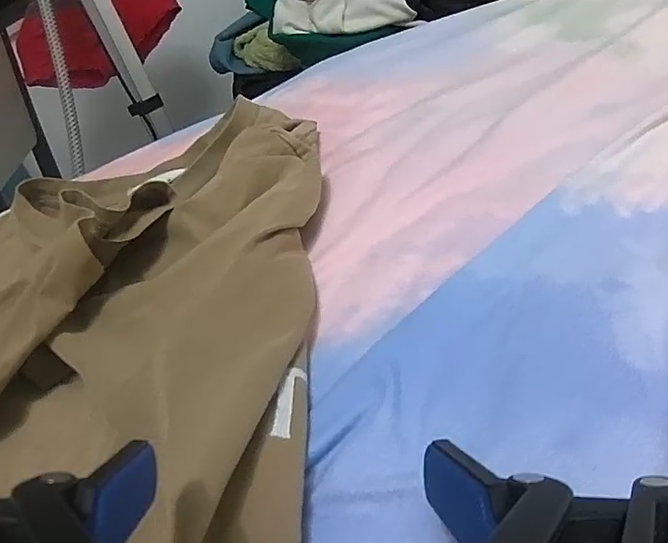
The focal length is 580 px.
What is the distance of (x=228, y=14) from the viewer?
158.6cm

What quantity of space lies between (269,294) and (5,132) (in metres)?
0.998

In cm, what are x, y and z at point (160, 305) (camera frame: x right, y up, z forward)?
(-9.6, -1.8, 31.1)

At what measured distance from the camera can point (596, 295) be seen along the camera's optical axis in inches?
10.08

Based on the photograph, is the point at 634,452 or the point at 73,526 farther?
the point at 634,452

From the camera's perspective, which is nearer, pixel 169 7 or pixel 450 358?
pixel 450 358

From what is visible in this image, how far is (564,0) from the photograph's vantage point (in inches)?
22.62

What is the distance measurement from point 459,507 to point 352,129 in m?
0.389

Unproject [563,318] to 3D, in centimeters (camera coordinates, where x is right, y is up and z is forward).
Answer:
(10.5, -2.0, 25.1)

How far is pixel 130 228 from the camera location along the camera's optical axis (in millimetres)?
344

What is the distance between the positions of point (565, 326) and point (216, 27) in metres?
1.608

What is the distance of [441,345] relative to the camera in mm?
257

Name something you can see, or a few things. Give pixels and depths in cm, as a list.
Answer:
- shirt (141, 328): 29.9 cm

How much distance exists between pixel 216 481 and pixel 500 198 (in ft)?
0.771

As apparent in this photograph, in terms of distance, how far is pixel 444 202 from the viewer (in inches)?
13.90

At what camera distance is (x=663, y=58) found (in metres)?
0.439

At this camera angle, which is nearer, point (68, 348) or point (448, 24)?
point (68, 348)

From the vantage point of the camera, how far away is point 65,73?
1.032 meters
